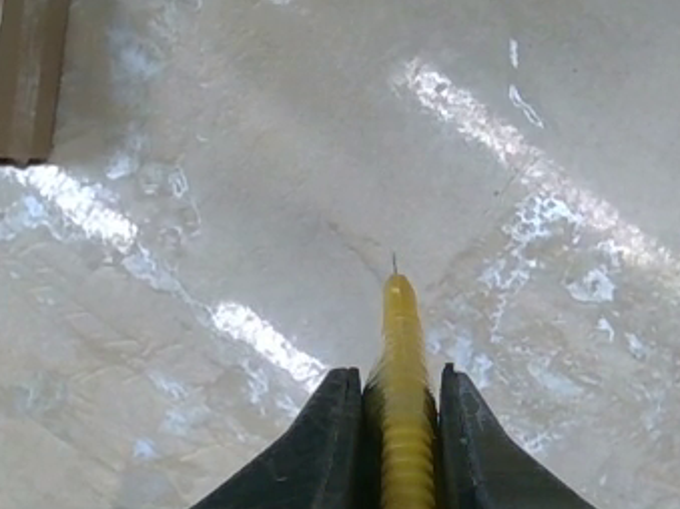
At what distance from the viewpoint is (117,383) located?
30.5 centimetres

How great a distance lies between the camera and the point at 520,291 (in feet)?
0.934

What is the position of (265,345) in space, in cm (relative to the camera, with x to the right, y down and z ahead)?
(-2.7, 3.4, 29.7)

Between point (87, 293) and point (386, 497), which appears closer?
point (386, 497)

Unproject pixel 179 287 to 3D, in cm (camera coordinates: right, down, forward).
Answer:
(-5.9, 1.3, 29.8)

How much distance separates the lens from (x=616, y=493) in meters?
0.288

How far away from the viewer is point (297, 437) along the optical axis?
11.0 centimetres

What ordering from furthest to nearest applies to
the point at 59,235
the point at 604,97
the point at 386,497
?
the point at 59,235, the point at 604,97, the point at 386,497

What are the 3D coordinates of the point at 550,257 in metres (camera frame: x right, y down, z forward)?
(0.077, 0.001, 0.282)

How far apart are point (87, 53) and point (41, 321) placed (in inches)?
3.96

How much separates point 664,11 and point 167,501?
0.258m

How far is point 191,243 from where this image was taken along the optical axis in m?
0.296

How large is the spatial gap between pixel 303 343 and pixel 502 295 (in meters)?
0.076

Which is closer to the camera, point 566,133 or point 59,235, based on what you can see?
point 566,133

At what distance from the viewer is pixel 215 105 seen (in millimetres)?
290

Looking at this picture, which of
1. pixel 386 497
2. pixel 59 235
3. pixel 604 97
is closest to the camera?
pixel 386 497

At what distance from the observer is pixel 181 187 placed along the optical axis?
294 millimetres

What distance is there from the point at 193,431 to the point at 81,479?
49 mm

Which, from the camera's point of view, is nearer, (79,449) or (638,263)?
(638,263)

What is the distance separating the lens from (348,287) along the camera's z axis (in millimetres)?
291

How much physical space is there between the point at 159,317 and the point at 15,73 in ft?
0.317

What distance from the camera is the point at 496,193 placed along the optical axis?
28.2 centimetres

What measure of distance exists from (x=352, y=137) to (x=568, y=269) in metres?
0.092
